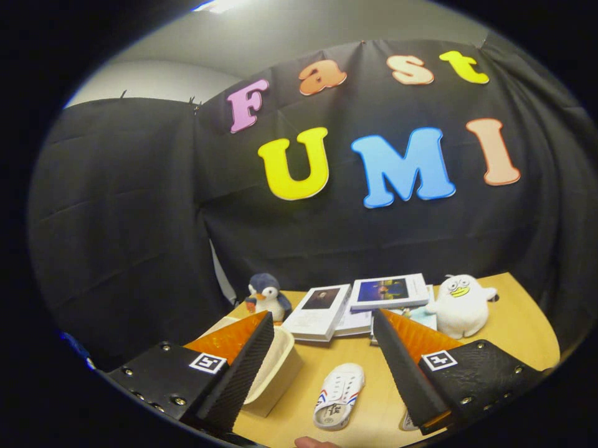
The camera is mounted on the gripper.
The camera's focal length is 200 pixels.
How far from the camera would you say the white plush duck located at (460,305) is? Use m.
About 0.325 metres
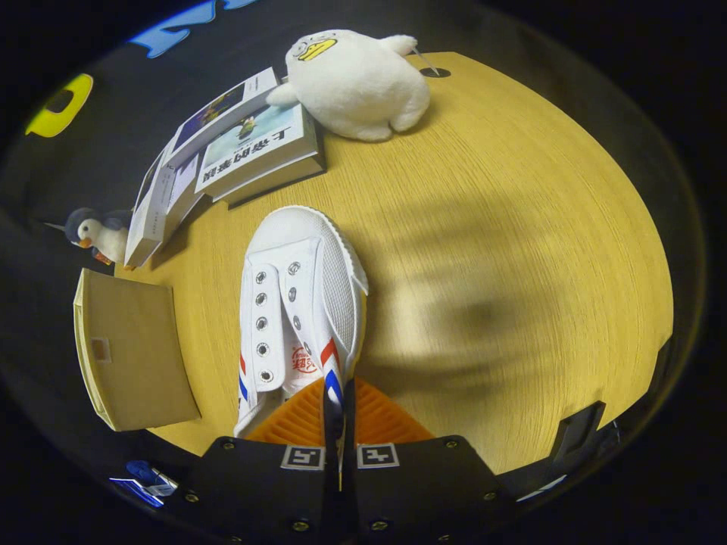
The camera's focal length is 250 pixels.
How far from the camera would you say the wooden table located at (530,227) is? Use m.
About 0.203 metres
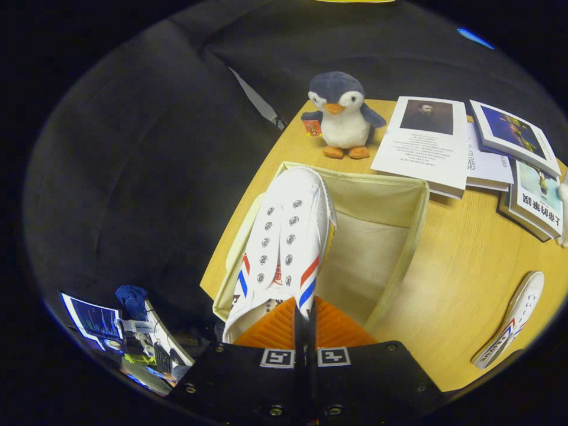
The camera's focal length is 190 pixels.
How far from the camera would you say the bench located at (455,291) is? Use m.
About 0.200 metres
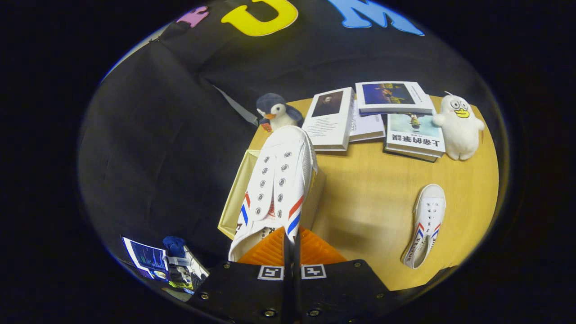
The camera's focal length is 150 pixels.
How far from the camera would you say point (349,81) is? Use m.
About 0.530 metres
